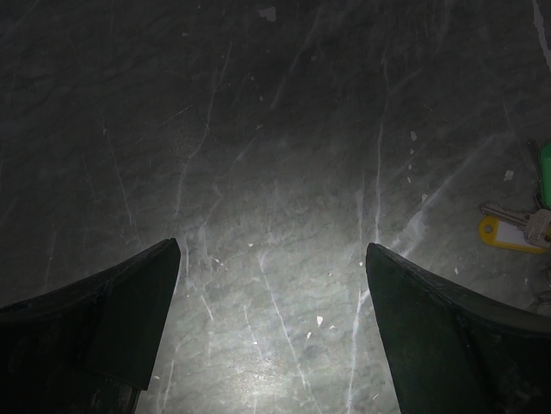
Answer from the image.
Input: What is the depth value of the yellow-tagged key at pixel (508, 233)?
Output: 22.9 cm
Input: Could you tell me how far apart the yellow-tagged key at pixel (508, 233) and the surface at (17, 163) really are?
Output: 36.1 cm
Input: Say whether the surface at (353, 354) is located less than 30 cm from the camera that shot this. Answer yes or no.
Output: yes
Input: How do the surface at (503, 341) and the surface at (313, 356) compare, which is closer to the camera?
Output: the surface at (503, 341)
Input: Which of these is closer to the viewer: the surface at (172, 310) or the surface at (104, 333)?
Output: the surface at (104, 333)
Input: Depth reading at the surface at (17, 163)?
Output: 25.4 cm
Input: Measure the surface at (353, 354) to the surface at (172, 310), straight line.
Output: 13.3 cm
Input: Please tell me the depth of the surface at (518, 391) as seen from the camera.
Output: 6.3 cm
